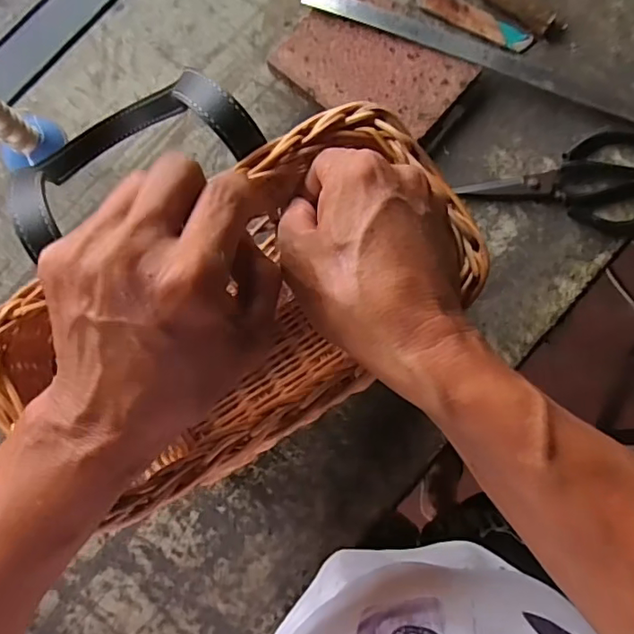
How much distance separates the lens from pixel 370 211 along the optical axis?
220mm

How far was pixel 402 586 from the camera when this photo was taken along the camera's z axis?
0.340m

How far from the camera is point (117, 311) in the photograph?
195 millimetres

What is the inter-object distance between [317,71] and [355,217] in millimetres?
422

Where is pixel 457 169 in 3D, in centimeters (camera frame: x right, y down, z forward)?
(14.9, -15.6, 58.0)

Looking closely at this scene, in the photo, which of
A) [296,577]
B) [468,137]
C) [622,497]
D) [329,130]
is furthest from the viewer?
[468,137]

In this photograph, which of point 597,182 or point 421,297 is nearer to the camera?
point 421,297

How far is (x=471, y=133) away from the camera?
58.3cm

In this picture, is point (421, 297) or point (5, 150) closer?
point (421, 297)

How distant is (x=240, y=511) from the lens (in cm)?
53.7

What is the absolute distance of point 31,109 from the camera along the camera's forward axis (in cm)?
60.8

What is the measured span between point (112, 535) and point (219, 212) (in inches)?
17.83

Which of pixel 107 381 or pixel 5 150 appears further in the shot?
pixel 5 150

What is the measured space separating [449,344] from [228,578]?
42.8 centimetres

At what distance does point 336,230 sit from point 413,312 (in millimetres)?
47

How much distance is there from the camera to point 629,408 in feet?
4.429

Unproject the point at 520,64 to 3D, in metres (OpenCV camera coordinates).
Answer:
(0.216, -0.268, 0.581)

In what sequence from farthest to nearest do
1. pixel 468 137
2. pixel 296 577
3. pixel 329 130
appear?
pixel 468 137, pixel 296 577, pixel 329 130

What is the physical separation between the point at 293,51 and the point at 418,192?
42.5cm

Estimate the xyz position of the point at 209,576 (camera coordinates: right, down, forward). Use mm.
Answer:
(-106, 255, 529)

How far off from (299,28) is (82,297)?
0.500 m

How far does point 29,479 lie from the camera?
21.4 centimetres

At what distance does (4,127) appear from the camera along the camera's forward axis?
21.05 inches
